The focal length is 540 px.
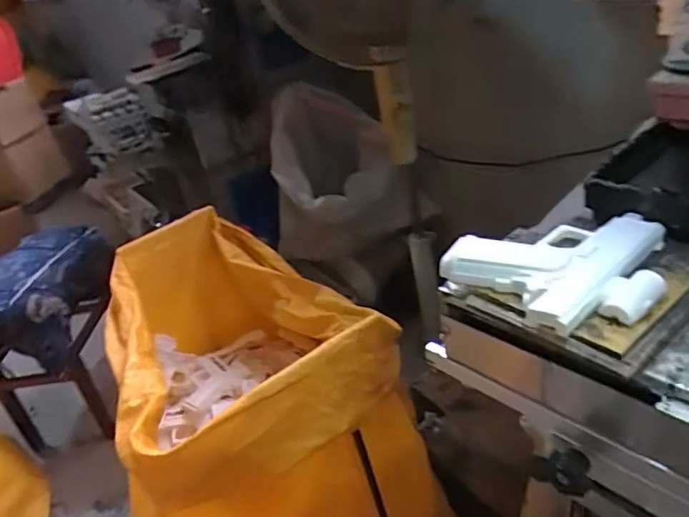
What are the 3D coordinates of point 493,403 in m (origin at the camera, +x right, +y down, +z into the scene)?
(0.308, 0.300, 1.125)

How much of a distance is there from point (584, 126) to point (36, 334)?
1278mm

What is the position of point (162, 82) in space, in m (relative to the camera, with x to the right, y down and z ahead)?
(-0.437, -0.423, 1.309)

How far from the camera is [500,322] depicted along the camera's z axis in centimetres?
36.5

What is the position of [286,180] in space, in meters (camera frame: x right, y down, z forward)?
(-0.151, -0.205, 1.427)

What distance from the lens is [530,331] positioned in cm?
34.4

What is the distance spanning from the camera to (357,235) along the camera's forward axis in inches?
58.96

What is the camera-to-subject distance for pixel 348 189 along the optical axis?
140.7 centimetres

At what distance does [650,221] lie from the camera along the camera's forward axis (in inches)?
15.20

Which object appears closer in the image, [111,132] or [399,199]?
[111,132]

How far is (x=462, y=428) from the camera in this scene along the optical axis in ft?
3.870

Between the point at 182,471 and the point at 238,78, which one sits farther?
the point at 238,78

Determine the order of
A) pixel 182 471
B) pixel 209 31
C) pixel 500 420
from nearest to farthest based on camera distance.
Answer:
pixel 182 471 < pixel 500 420 < pixel 209 31

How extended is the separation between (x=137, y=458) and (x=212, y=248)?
432 mm

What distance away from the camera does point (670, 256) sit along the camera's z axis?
0.368m

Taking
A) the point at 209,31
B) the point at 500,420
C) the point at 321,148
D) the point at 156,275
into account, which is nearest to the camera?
the point at 156,275

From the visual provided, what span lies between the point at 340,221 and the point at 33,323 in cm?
78.3

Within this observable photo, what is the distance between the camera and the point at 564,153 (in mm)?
1143

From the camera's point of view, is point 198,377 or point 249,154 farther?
point 249,154

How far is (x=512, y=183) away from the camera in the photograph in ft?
4.397

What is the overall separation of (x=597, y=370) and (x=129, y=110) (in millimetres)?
1171

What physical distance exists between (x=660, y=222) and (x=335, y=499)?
1.730 feet

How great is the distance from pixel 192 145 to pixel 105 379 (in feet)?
2.162
